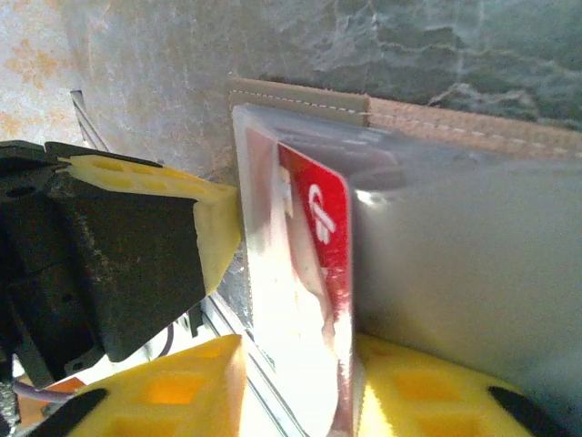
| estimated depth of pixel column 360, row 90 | 7.8 centimeters |
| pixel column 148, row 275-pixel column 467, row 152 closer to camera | Pixel column 467, row 152 |
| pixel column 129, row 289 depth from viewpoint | 10.2 centimeters |
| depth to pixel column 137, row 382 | 6.7 centimeters |
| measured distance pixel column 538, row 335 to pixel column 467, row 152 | 3.4 centimeters |
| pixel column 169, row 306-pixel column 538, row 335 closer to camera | Pixel column 538, row 335 |
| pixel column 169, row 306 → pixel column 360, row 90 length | 8.6 centimeters |
